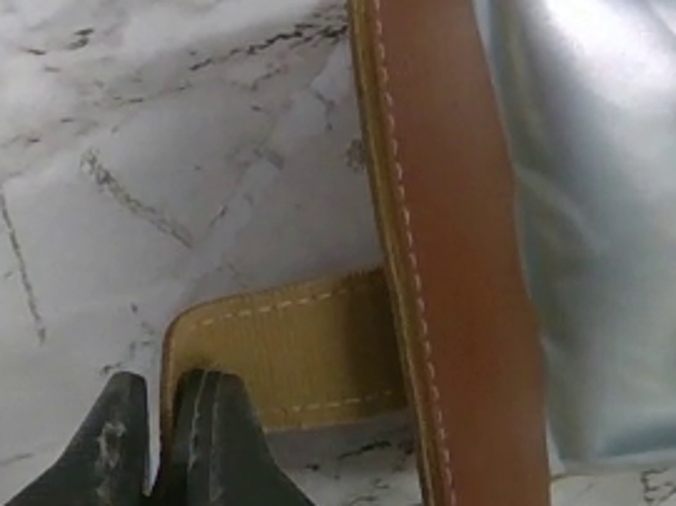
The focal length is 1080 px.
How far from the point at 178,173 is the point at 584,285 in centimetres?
7.7

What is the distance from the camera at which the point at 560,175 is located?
0.650 ft

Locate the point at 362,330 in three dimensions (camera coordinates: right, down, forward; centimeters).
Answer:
(0.3, 1.1, 15.8)

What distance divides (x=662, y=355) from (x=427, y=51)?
0.257 feet

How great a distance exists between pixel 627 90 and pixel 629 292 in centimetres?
3.6

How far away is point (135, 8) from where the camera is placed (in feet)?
0.612

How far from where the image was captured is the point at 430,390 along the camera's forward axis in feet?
0.461

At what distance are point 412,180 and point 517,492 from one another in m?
0.053

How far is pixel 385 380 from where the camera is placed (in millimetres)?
158

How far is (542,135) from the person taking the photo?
197mm

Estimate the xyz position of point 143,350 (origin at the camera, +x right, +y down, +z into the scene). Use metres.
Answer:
(-0.036, 0.018, 0.196)

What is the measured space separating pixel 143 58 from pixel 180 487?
105mm

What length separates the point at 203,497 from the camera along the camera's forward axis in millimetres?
97

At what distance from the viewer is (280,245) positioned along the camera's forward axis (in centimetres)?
20.0

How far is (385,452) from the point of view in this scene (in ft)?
0.696

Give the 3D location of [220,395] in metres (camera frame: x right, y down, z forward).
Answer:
(-0.015, 0.017, 0.130)

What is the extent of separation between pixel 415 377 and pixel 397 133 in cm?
3.2

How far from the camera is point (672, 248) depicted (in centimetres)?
20.0
